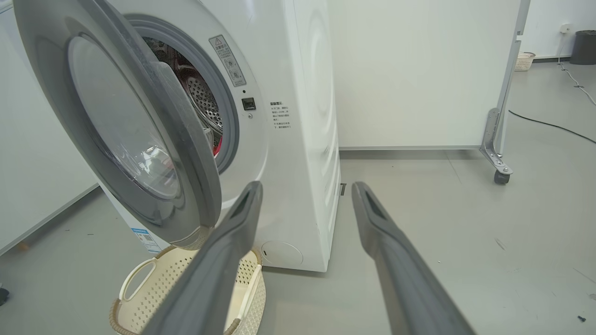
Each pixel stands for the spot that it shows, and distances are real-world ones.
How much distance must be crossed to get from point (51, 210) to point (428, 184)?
152.2 cm

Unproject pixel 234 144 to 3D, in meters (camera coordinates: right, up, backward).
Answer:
(-0.120, 0.077, -0.433)

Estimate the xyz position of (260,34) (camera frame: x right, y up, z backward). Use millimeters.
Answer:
(-52, 208, -310)

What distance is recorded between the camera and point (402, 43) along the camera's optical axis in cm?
75.3

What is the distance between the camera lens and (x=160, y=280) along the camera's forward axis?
53.6 cm

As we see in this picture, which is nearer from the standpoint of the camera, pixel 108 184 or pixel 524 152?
pixel 108 184

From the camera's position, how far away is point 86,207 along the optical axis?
42.37 inches

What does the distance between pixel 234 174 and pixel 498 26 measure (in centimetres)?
90.8

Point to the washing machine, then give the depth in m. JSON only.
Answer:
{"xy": [298, 140], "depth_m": 0.382}

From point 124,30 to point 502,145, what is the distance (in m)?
1.114

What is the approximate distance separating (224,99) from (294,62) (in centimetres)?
14.0

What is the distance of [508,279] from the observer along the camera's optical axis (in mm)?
483

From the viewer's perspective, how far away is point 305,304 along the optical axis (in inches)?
20.32

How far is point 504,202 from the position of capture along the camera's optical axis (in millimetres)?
677

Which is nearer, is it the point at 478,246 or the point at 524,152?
the point at 478,246

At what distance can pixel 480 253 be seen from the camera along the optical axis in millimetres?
551

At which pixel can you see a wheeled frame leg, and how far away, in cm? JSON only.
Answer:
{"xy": [498, 157], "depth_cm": 79.4}

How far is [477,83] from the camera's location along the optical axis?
76.0cm

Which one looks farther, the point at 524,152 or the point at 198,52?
the point at 524,152

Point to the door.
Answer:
(154, 140)

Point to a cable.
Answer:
(548, 124)

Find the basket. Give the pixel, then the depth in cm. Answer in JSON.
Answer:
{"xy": [140, 302], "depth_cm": 47.8}
